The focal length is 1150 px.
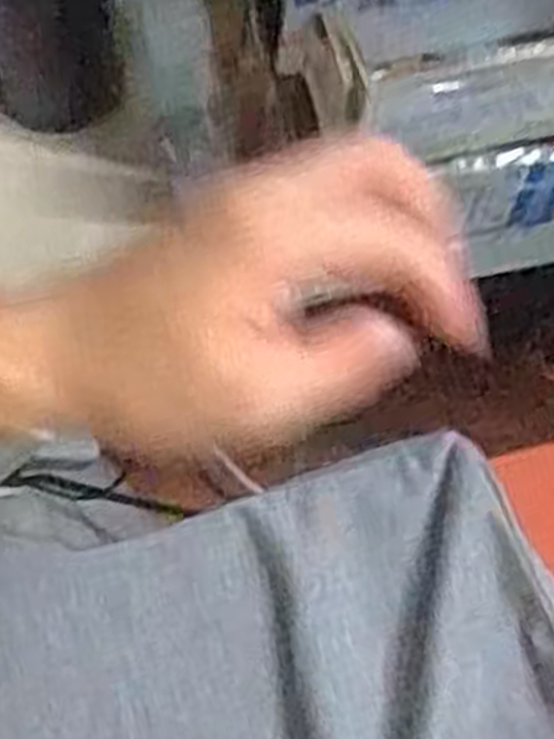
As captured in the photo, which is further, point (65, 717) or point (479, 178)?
point (479, 178)

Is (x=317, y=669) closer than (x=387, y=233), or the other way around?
(x=387, y=233)

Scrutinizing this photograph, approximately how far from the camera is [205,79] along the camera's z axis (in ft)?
2.317

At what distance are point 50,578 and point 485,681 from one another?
0.165m

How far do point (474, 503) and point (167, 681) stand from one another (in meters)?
0.132

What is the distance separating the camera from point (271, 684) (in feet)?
1.344

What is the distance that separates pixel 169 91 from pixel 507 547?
390mm

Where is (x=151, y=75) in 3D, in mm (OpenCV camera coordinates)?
(-76, -178, 699)

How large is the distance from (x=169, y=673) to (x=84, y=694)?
0.031m

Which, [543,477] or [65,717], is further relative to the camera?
[543,477]

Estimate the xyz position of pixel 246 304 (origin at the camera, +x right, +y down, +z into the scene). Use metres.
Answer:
(-0.008, -0.018, 0.322)

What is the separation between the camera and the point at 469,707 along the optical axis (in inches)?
15.97

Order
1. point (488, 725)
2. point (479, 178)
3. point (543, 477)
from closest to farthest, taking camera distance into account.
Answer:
point (488, 725) → point (543, 477) → point (479, 178)

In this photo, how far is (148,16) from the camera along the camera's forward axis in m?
0.706

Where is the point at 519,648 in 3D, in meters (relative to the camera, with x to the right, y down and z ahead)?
(0.088, 0.102, 0.414)

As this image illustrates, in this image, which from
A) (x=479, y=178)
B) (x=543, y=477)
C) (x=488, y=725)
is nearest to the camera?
(x=488, y=725)

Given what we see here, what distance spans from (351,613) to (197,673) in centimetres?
6.0

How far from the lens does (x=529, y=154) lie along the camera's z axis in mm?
584

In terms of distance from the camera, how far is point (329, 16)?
0.540 m

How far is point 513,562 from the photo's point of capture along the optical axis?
0.426 m

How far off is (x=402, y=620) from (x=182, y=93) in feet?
1.307

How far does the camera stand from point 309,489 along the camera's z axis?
0.443m

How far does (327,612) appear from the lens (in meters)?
0.418
